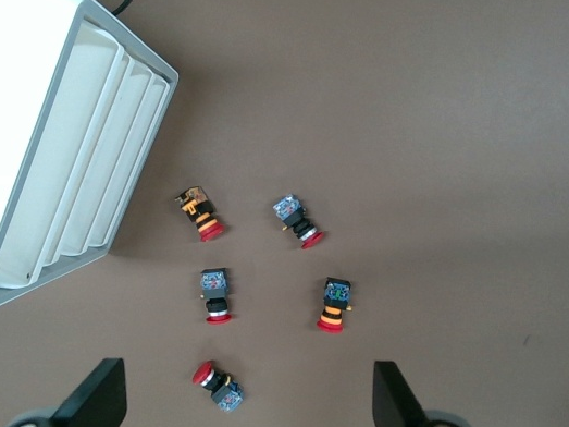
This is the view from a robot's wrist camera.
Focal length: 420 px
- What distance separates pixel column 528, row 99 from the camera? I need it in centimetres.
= 60.6
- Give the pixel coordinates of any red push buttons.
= column 219, row 386
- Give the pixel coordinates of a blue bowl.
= Blue bowl not visible.
